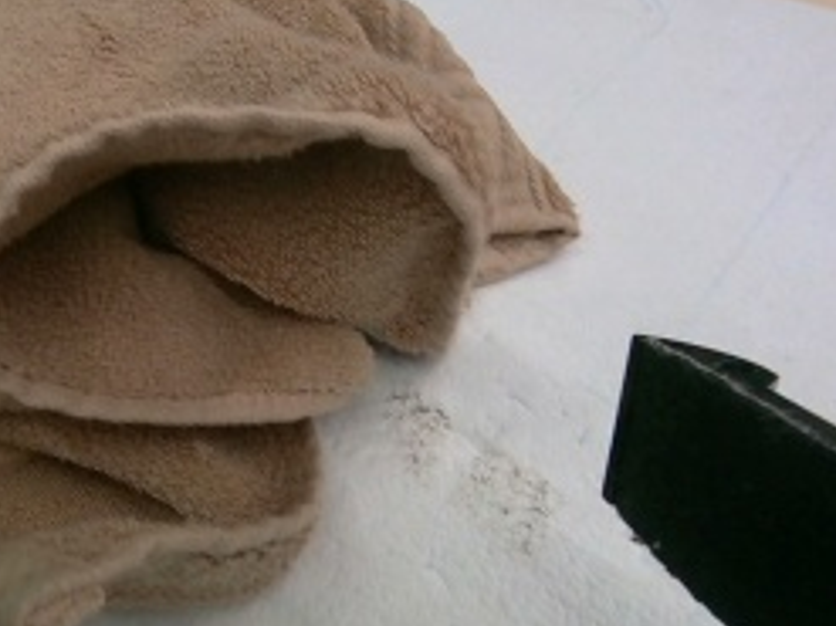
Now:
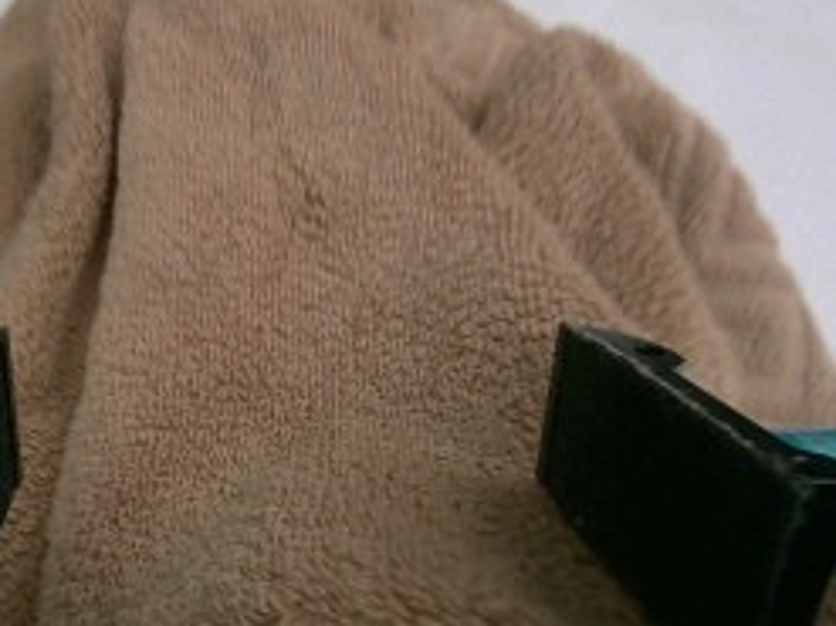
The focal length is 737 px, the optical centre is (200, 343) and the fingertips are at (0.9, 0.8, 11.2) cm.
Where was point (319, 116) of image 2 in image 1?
out of view
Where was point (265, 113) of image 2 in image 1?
out of view
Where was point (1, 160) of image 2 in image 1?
out of view
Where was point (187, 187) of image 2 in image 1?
[15, 43]
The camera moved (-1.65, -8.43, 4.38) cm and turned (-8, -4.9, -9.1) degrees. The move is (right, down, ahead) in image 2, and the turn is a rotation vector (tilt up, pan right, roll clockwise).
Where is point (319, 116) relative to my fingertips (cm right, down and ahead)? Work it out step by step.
In image 1: out of view, so can't triangulate
Depth by eye ≈ 16.6 cm
Right of the camera = (x - centre x) × depth / focal length = (319 - 200) × 16.6 / 737 = 2.7 cm
Down from the camera = (y - centre y) × depth / focal length = (116 - 343) × 16.6 / 737 = -5.1 cm
From the fingertips = (right, down, depth) - fingertips = (2.7, -5.1, 16.6) - (0.9, 0.8, 11.2) = (1.8, -5.9, 5.4) cm
Would closing now pinch that exact spot? no
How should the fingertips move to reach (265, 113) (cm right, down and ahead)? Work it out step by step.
In image 1: out of view, so can't triangulate
Depth by eye ≈ 16.7 cm
Right of the camera = (x - centre x) × depth / focal length = (265 - 200) × 16.7 / 737 = 1.5 cm
Down from the camera = (y - centre y) × depth / focal length = (113 - 343) × 16.7 / 737 = -5.2 cm
From the fingertips = (right, down, depth) - fingertips = (1.5, -5.2, 16.7) - (0.9, 0.8, 11.2) = (0.6, -6.0, 5.5) cm
Would closing now pinch that exact spot? no
